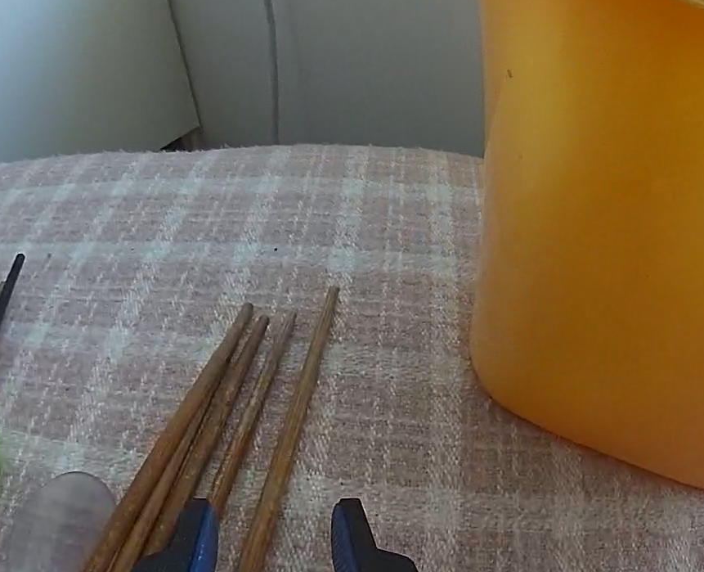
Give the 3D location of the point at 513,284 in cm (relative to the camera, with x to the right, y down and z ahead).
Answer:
(4.0, -0.2, 12.1)

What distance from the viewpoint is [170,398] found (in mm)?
156

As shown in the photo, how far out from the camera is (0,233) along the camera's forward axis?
224 mm

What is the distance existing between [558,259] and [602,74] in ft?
0.145

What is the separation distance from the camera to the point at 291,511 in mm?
131

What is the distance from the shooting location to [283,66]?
0.412 metres

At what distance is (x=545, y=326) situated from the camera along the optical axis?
0.119m

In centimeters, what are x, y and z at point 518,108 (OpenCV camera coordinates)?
(3.3, -3.5, 9.0)

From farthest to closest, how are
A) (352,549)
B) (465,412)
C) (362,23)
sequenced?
1. (362,23)
2. (465,412)
3. (352,549)

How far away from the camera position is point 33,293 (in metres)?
0.192

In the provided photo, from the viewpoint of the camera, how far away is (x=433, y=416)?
153 millimetres

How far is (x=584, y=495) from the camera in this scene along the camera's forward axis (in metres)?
0.133

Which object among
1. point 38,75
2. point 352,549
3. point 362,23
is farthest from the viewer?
point 38,75

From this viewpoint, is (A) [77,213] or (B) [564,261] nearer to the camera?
(B) [564,261]

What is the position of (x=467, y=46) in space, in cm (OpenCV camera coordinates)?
(8.0, -16.0, 30.2)

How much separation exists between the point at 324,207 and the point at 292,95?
248 mm

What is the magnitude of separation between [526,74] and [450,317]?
0.361 ft

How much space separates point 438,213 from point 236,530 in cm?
15.5

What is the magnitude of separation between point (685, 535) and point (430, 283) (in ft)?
0.426

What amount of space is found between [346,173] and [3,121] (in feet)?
1.125

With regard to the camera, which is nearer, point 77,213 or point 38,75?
point 77,213

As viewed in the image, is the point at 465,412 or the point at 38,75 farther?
the point at 38,75

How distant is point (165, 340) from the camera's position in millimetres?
173
